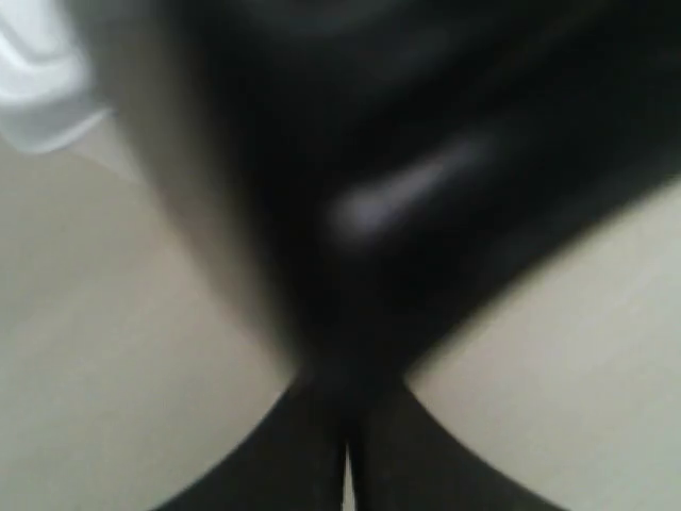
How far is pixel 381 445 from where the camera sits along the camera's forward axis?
2.87 inches

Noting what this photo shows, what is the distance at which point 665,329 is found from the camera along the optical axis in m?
0.118

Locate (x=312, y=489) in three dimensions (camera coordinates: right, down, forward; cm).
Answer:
(-0.3, 3.0, 6.1)

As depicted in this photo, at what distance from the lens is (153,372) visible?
0.490 feet

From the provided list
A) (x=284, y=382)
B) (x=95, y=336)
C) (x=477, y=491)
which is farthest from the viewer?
(x=95, y=336)

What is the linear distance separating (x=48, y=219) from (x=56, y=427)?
0.068 metres

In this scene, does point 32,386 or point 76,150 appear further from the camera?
point 76,150

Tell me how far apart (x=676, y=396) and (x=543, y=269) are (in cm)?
3.8

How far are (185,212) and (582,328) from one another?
11.6 centimetres

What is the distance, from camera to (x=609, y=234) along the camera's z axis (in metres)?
0.128

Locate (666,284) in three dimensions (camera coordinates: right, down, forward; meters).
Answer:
(0.075, 0.012, 0.121)

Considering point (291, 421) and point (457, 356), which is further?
point (457, 356)

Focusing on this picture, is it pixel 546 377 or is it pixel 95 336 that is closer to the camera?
pixel 546 377

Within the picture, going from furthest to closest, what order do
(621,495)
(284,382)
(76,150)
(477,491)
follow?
(76,150) > (284,382) > (621,495) > (477,491)

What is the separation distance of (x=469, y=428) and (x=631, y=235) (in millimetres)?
60

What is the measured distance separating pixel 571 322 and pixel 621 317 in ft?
0.035

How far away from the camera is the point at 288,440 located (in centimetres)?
7.4

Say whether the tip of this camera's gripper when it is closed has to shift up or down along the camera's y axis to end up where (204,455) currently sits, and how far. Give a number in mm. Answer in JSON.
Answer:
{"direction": "down", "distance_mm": 26}

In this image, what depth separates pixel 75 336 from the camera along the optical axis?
0.526 ft

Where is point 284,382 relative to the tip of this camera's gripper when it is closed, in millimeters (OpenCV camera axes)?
(-16, 8, 18)

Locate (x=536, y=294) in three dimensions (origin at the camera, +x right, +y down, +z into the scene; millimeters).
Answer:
(48, 15, 128)

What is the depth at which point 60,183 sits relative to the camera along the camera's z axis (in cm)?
18.2

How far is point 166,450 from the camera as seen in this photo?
0.462 ft

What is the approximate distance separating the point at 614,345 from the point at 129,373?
127mm

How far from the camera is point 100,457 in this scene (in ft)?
0.477

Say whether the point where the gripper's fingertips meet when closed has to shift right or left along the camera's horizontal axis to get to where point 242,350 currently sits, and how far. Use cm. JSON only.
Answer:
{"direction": "left", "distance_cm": 2.8}

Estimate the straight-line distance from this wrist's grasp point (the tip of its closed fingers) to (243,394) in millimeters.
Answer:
36
